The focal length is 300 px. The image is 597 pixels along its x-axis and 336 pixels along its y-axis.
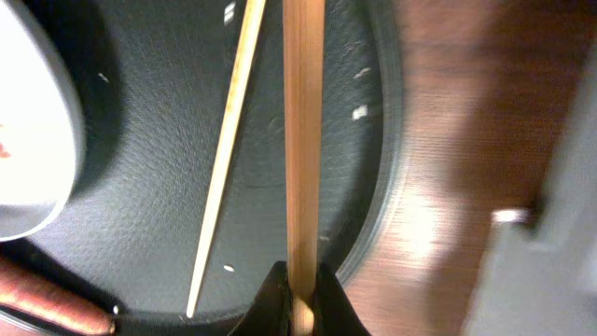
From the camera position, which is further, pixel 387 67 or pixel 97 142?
pixel 97 142

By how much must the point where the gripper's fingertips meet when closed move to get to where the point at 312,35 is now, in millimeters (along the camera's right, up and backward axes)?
(4, 64, 28)

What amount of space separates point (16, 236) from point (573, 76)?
13.08 inches

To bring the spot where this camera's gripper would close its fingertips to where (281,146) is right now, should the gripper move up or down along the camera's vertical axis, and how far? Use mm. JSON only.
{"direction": "up", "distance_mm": 46}

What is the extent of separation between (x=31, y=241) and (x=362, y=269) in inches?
9.57

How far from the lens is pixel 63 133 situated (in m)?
0.17

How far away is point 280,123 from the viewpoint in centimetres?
16.3

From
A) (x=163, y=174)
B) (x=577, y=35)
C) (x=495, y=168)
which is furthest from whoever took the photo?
(x=163, y=174)

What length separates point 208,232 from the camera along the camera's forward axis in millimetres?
200

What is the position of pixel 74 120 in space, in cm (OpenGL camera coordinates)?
(-11.9, 2.5, -16.2)

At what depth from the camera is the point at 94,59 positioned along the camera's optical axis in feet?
0.52

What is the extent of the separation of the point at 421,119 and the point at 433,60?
0.097 feet

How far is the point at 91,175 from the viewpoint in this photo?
0.19 m

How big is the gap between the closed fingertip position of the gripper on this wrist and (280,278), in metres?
0.02

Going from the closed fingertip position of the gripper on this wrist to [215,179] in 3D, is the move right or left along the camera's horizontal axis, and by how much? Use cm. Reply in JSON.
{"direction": "left", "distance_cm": 4.8}

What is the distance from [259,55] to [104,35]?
80 millimetres

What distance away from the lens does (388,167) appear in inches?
6.61

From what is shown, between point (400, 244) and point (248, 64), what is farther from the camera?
point (400, 244)

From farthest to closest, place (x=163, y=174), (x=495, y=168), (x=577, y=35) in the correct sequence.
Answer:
(x=163, y=174), (x=495, y=168), (x=577, y=35)

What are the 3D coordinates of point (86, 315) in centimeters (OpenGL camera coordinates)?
(-16.4, -11.7, -23.5)

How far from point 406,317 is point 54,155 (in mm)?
255

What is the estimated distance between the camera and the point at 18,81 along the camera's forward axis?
0.16m

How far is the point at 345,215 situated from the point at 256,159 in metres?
0.06

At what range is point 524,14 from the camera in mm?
133

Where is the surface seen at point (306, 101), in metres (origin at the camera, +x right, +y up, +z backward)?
(0.003, 0.016, -0.072)

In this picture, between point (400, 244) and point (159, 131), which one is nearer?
point (159, 131)

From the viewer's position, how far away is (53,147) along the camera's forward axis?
17.7cm
